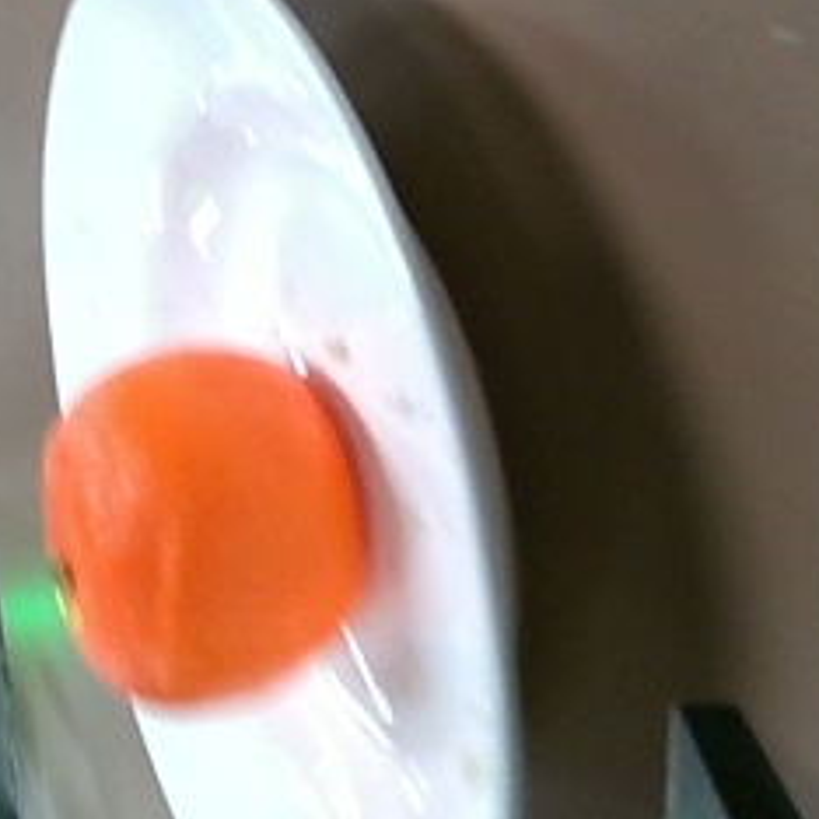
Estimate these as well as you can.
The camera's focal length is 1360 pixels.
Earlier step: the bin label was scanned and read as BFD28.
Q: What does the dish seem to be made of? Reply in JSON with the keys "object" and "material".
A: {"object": "dish", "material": "glossy ceramic or plastic"}
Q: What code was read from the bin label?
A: The bin label was read as BFD28.
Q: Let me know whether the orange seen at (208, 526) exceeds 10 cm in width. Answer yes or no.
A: No.
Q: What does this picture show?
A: A round orange item rests on a shiny white dish on a brown surface, with a small patch of bright green at the left edge and a dark and grey object in the bottom right corner.
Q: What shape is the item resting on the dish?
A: It is roughly round, like a ball.
